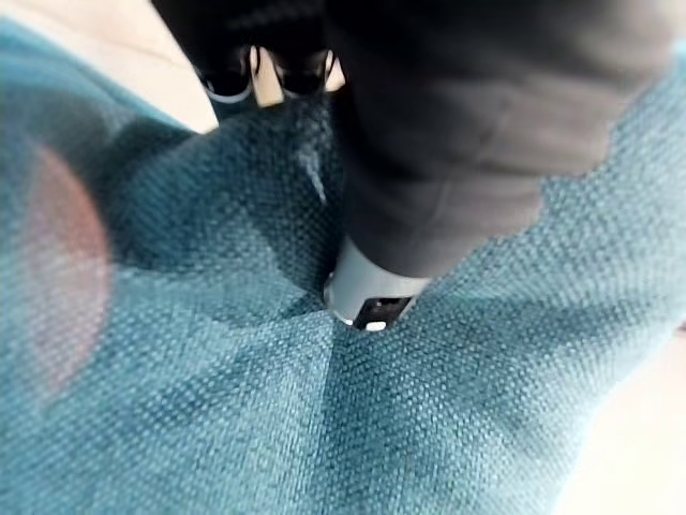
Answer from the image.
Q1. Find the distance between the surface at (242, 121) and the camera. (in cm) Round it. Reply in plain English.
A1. Somewhere near 9cm.

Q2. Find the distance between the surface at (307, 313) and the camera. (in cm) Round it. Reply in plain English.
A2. Somewhere near 11cm.

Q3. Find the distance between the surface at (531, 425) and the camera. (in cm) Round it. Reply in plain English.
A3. Somewhere near 10cm.

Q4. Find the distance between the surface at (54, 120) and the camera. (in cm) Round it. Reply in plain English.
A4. Somewhere near 9cm.

